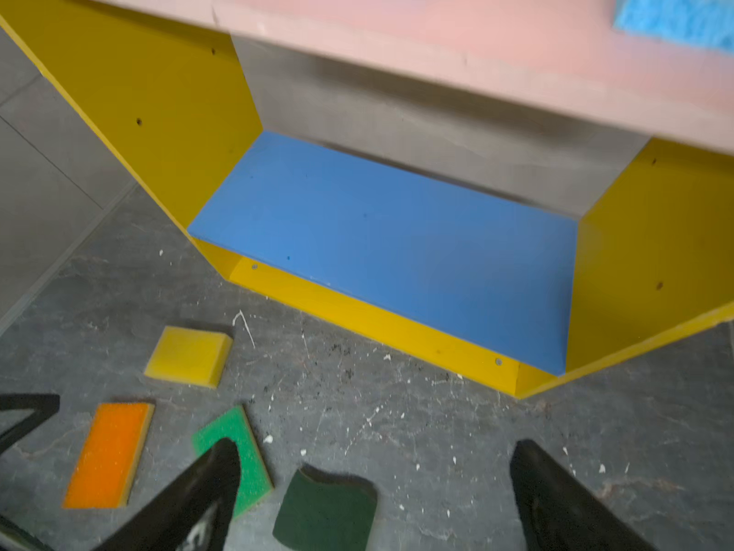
When handing tools across in bottom-to-top image order, which of the blue sponge at [715, 19] or the bright green sponge at [232, 425] passes over last?
Answer: the blue sponge
Suppose the left side of the image were blacked out. Would the bright green sponge at [232, 425] be hidden?
Answer: yes
In image terms, which way, right or left, should the gripper shift to go from the bright green sponge at [232, 425] over to the blue sponge at [715, 19]?
Answer: right
Does the bright green sponge at [232, 425] fail to be nearer the camera than the blue sponge at [715, 19]?
Answer: yes
Would an on-camera flash light the bright green sponge at [232, 425] less strongly than the blue sponge at [715, 19]?
Answer: yes
